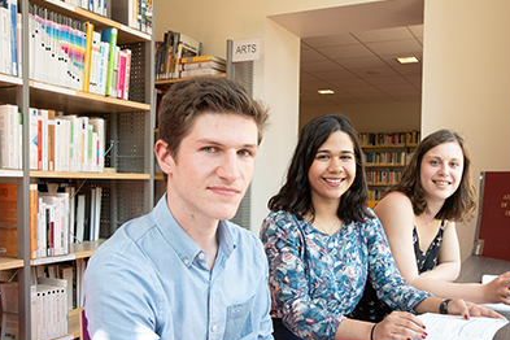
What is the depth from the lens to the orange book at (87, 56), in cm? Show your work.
Edges: (90, 22), (86, 92)
Real size across the view: about 34.8 cm
Size in the image = sqrt((90 - 86)^2 + (92 - 22)^2) = 70 px
Focal length: about 460 px
Depth = focal length * real size / size in the image = 460 * 34.8 / 70 = 228.7 cm
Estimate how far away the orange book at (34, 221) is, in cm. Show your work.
Edges: (34, 183), (34, 258)
Real size across the view: about 33.6 cm
Size in the image = 258 - 183 = 75 px
Depth = focal length * real size / size in the image = 460 * 33.6 / 75 = 206.1 cm
